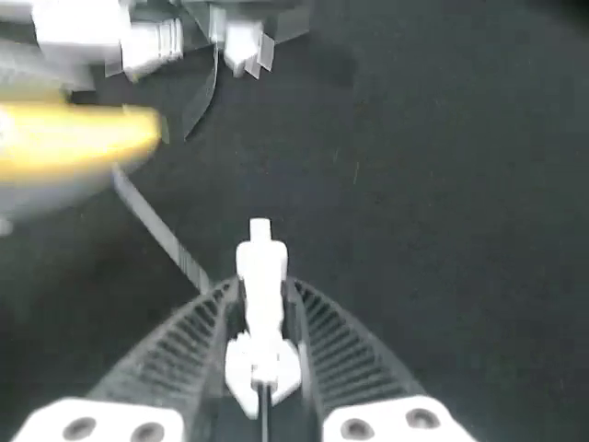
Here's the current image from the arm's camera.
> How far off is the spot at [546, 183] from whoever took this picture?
It's about 25.7 cm away.
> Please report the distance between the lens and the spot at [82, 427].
It's about 7.2 cm away.
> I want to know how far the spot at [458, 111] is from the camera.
It's roughly 27.0 cm from the lens.
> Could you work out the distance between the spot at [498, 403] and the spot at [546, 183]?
roughly 13.4 cm
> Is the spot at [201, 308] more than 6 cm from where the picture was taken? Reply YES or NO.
YES
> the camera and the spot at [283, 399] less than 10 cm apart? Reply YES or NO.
NO
